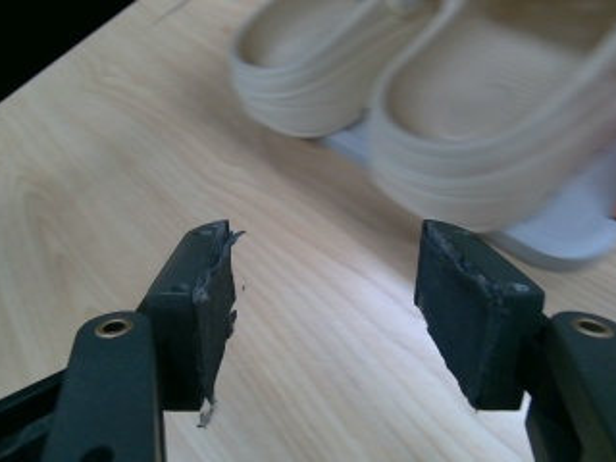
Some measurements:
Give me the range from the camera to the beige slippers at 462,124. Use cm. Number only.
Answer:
19.7
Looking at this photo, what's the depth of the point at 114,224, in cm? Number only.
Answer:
28.3
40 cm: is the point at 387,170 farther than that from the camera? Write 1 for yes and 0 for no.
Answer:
0
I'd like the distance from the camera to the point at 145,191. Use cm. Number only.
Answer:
29.2
